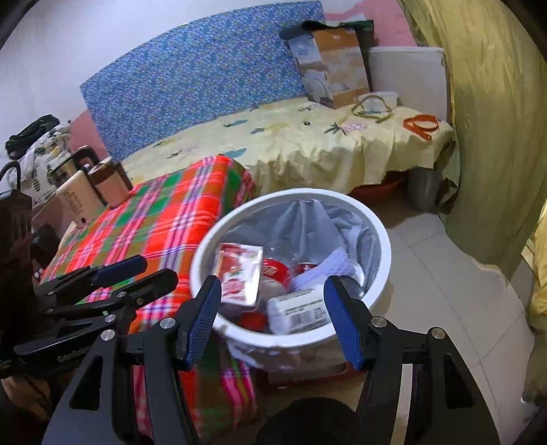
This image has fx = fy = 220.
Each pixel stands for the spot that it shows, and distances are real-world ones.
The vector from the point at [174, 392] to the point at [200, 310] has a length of 4.4 cm.
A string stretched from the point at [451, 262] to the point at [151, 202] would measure 107.0 cm.
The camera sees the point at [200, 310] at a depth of 8.5 cm.
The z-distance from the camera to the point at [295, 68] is 126.3 cm.
